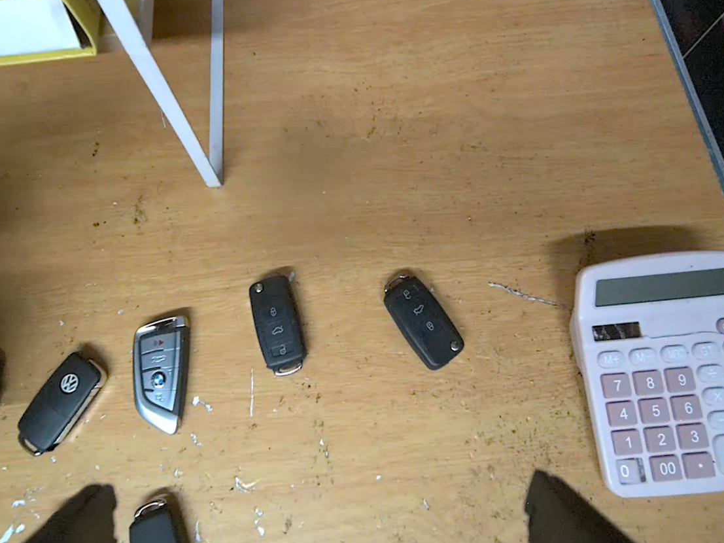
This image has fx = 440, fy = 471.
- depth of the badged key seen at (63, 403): 30 centimetres.
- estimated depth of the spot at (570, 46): 44 centimetres.
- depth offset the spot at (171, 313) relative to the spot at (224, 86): -6 centimetres.
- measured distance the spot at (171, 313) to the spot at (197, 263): 4 centimetres.
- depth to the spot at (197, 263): 35 centimetres.
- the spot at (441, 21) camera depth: 44 centimetres.
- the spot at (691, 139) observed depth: 41 centimetres.
